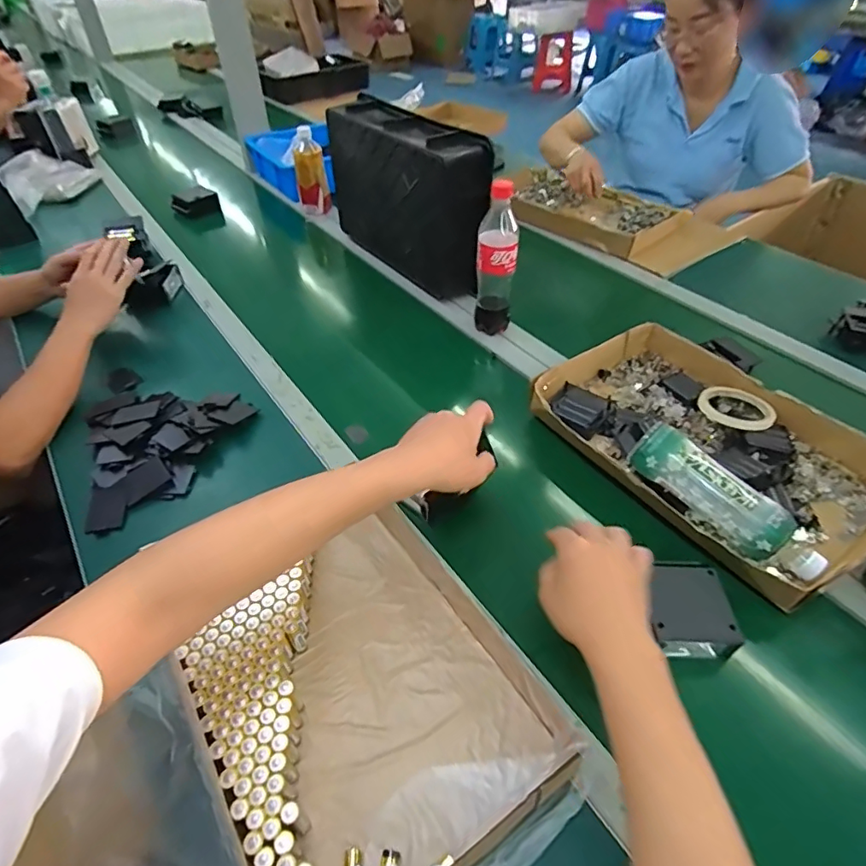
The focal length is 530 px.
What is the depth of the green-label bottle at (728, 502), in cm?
59.8
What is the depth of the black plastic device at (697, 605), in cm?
53.7
